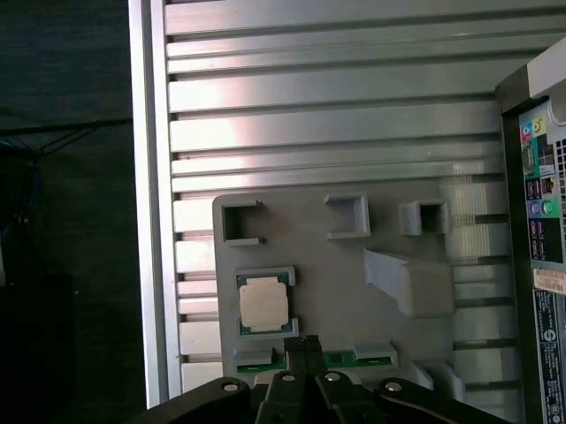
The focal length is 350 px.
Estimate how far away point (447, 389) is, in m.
0.305
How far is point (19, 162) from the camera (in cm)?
117.1
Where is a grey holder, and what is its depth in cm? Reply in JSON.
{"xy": [421, 287], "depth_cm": 19.1}
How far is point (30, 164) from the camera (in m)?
1.111
